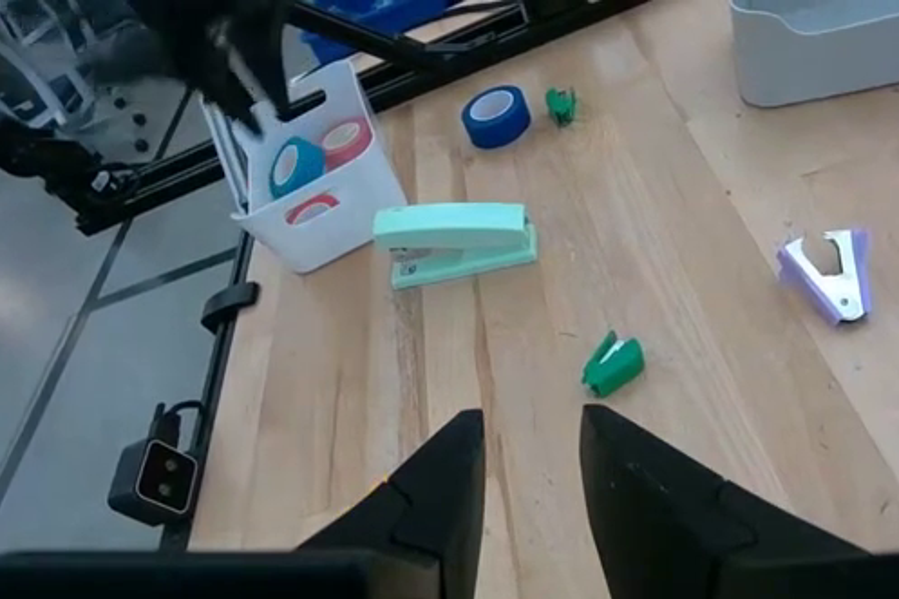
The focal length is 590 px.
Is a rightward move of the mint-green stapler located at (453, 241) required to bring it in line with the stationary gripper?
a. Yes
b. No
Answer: a. Yes
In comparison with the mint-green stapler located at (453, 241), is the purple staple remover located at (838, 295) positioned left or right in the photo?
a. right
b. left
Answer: a. right
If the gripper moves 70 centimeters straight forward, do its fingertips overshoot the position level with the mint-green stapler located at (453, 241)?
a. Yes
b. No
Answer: a. Yes
